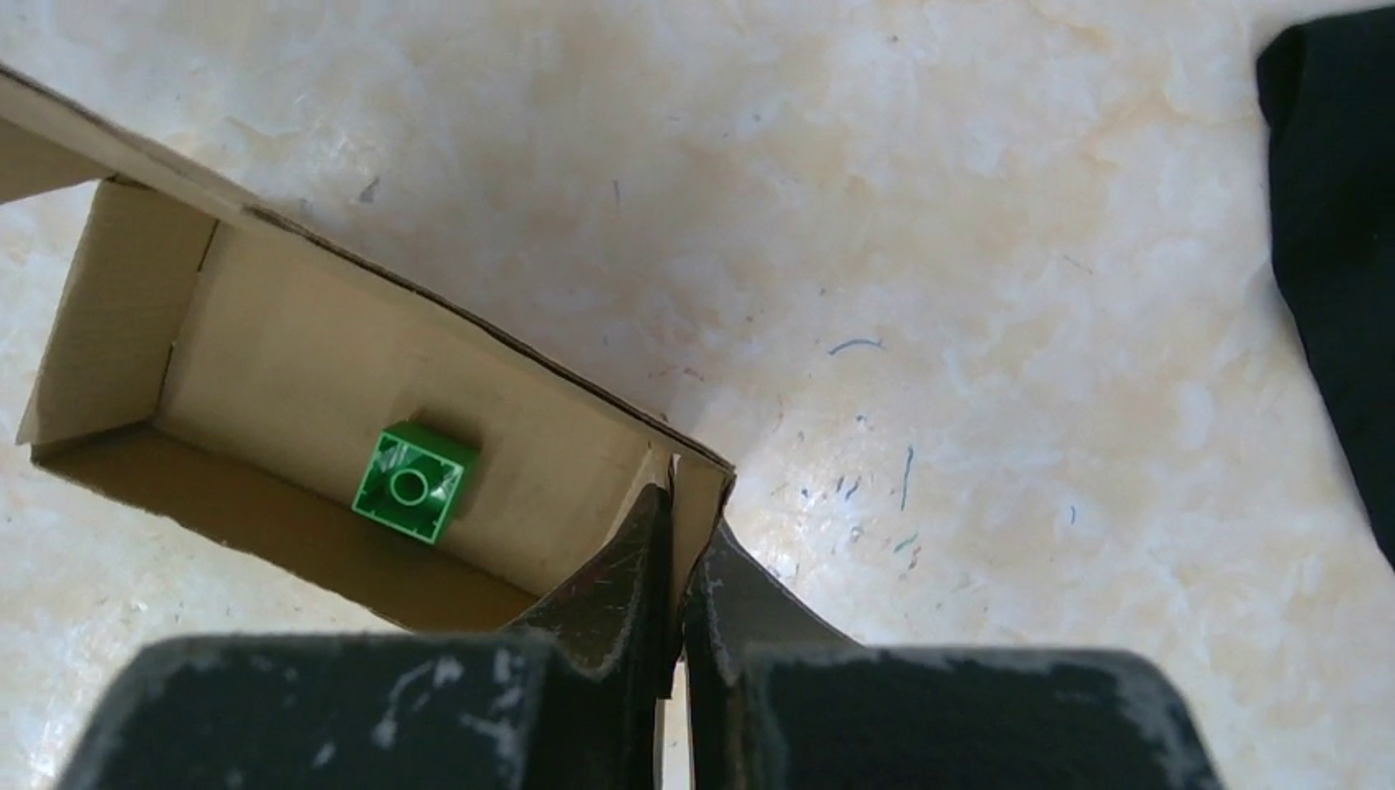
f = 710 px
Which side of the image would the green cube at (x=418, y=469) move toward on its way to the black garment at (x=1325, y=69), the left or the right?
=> Right.
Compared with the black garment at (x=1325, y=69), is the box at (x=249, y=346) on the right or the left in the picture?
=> Left.
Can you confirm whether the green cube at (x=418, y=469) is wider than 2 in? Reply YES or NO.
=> NO.
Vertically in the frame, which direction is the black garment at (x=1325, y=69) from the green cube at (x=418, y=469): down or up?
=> Up.
